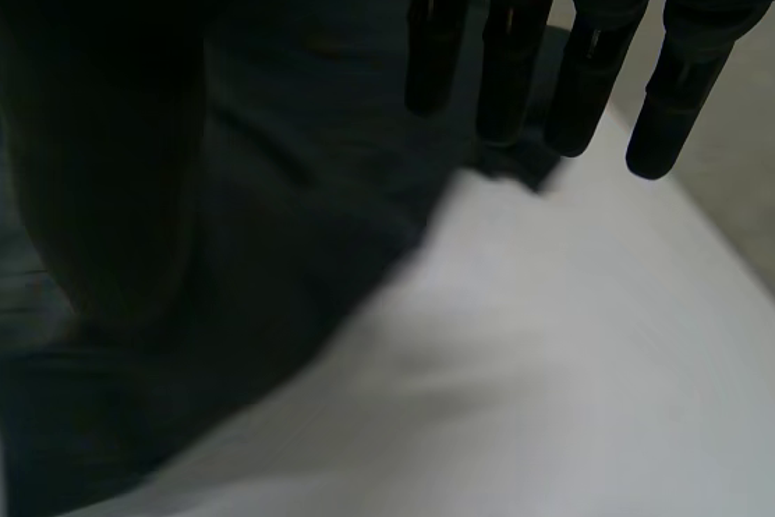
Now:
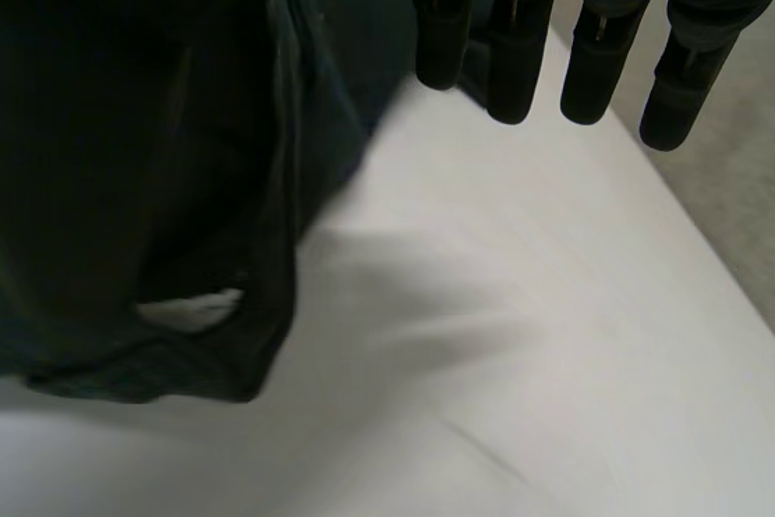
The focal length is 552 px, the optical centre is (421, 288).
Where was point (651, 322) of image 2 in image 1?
[717, 403]
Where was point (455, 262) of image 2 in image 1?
[508, 354]
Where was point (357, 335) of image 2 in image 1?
[412, 438]
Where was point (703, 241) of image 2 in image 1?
[774, 306]
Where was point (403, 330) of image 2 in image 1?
[457, 431]
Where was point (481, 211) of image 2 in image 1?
[535, 297]
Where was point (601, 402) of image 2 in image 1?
[662, 495]
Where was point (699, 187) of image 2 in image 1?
[766, 249]
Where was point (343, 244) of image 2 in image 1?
[399, 345]
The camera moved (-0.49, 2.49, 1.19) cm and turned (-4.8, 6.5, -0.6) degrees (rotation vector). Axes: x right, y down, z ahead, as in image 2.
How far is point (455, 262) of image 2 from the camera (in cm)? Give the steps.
Match in image 1: (508, 354)
Lens distortion: small
With the camera's turn undone = (508, 354) rotated by (4.8, -6.5, 0.6) degrees = (444, 307)
Parallax in y = 307 - 262 = 45 px
Pixels from centre = 307 - 288 = 19 px
Depth = (focal length * move down - pixels from centre * move ahead) / parallax = (552 * 2.49 - 19 * 1.19) / 45 = (1374.48 - 22.61) / 45 = 1351.87 / 45 = 30.0 cm
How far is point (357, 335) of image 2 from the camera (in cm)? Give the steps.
Match in image 1: (412, 438)
Lens distortion: small
With the camera's turn undone = (412, 438) rotated by (4.8, -6.5, 0.6) degrees = (348, 390)
Parallax in y = 390 - 335 = 55 px
Pixels from centre = 390 - 288 = 102 px
Depth = (focal length * move down - pixels from centre * move ahead) / parallax = (552 * 2.49 - 102 * 1.19) / 55 = (1374.48 - 121.38) / 55 = 1253.1 / 55 = 22.8 cm
